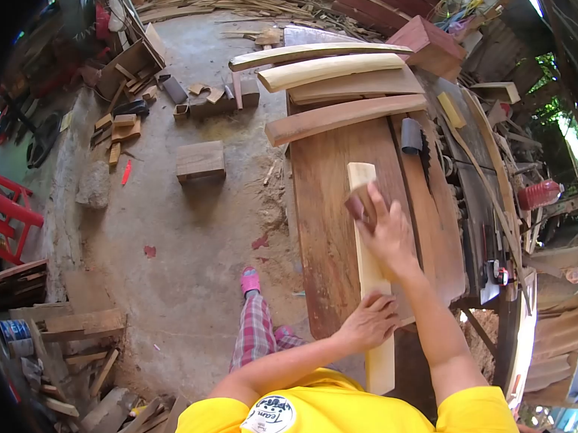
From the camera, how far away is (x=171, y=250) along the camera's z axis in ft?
3.92

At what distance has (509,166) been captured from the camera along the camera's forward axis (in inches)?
38.68

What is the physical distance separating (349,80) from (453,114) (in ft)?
1.92

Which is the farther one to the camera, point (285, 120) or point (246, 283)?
point (246, 283)

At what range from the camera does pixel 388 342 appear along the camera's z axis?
0.39 metres

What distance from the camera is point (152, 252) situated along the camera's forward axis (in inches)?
46.14

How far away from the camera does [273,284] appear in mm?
1259

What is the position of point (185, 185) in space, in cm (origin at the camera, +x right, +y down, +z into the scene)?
(-62.2, -18.6, 126.4)

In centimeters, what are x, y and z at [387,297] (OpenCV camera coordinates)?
(19.4, 16.4, 41.1)

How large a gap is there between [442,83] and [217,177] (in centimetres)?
138.0

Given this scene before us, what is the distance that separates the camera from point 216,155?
1203mm

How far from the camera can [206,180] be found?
1284mm

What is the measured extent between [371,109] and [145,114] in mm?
1568

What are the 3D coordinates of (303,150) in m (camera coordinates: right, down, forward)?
(0.029, -0.146, 0.492)

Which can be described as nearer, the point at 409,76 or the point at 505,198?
the point at 409,76

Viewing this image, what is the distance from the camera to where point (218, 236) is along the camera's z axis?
1275 mm

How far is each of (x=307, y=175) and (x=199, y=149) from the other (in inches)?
37.06

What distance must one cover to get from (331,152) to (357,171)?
75mm

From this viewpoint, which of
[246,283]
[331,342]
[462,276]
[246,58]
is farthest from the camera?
[246,283]

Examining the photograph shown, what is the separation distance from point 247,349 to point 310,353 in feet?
0.98

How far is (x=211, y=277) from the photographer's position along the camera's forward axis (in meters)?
1.20

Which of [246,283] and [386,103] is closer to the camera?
[386,103]

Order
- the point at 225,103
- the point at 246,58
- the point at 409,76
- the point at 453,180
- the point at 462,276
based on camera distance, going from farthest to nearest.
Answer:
the point at 225,103 → the point at 453,180 → the point at 409,76 → the point at 462,276 → the point at 246,58
